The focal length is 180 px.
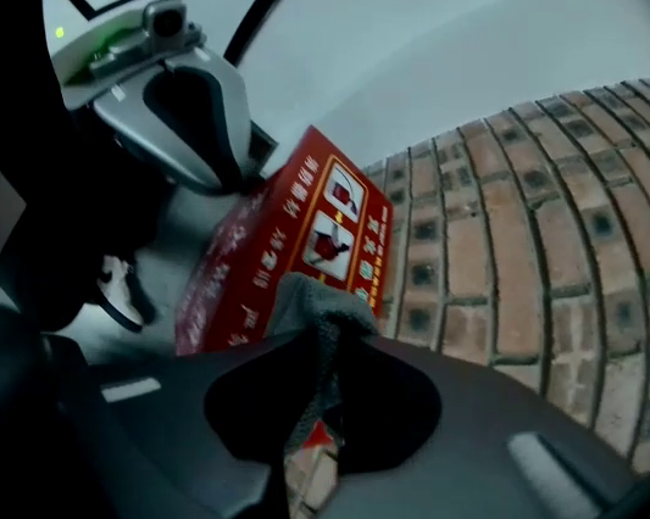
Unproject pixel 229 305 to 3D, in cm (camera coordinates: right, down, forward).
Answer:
(-7.1, 3.5, 13.0)

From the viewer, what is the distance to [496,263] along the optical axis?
170mm

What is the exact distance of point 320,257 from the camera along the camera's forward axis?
0.627 ft

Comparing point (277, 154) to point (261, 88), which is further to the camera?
point (277, 154)

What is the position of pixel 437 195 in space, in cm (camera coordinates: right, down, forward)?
(18.9, -10.5, 26.8)

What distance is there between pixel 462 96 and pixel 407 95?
11.4 cm

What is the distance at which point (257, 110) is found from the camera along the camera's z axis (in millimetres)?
537

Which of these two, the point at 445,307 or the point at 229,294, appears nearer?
the point at 229,294

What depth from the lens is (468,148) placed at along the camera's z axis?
0.24 meters

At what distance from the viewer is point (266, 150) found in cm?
65.0

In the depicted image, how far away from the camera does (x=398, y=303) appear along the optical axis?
249 mm

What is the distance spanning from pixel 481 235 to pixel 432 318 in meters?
0.13

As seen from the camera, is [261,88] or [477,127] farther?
[261,88]

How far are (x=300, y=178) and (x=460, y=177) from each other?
0.863ft

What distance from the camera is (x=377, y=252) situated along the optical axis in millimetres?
254

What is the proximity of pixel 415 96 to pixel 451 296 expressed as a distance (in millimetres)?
386

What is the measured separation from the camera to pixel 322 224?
198 millimetres

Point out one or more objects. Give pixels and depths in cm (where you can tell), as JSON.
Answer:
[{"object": "shoe", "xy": [123, 291]}, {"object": "grey cloth", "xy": [318, 313], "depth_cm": 10.6}]
